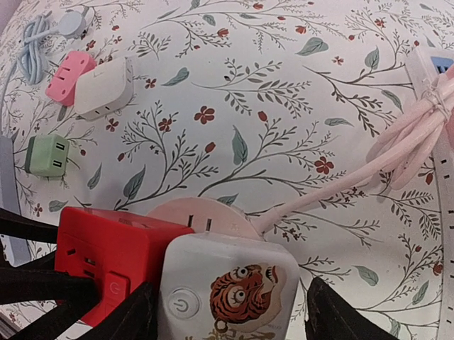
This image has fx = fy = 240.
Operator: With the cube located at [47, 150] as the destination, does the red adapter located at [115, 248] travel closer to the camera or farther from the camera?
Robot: farther
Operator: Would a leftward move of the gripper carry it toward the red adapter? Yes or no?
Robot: yes
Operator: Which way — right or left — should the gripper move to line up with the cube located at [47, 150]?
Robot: left
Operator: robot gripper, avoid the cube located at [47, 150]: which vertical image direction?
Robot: down
